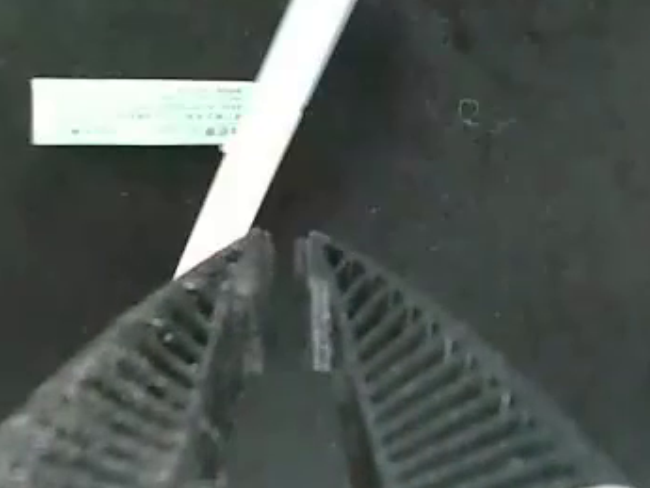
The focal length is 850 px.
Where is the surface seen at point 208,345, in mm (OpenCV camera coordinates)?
(-15, 13, 109)

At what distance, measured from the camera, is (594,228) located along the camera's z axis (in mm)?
247

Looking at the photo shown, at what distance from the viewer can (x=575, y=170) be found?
24.5 centimetres

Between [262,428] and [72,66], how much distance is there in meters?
0.109

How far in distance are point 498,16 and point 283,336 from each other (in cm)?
10.9

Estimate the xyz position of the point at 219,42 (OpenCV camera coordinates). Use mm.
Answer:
(-29, -54, 227)

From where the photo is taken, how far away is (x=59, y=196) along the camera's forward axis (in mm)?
224

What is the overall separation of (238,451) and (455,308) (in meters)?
0.070

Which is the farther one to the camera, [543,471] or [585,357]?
[585,357]

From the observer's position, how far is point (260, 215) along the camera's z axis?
0.762ft

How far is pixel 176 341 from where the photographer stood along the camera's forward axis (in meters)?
0.109

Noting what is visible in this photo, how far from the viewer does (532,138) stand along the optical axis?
9.56 inches

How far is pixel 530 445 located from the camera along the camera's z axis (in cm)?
9.3

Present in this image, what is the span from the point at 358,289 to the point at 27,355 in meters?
0.135

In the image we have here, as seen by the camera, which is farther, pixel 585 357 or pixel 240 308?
pixel 585 357

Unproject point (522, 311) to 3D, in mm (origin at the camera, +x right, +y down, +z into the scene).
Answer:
(56, 19, 245)

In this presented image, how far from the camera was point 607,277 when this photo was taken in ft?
0.816

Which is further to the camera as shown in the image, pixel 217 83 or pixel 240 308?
pixel 217 83

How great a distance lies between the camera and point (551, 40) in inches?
9.52

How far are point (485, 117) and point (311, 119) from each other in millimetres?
50

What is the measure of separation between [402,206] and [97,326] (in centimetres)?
8.8
